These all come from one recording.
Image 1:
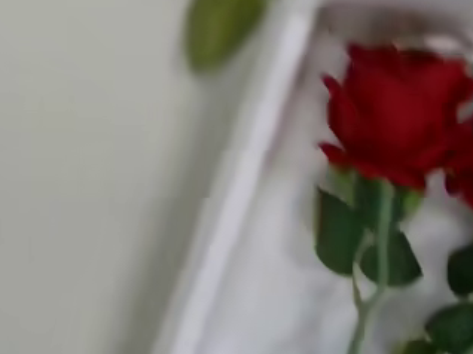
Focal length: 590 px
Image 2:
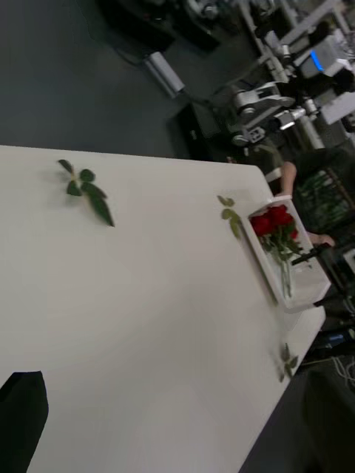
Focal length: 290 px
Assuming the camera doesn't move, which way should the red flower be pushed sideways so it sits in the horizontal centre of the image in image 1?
left

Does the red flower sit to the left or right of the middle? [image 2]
right

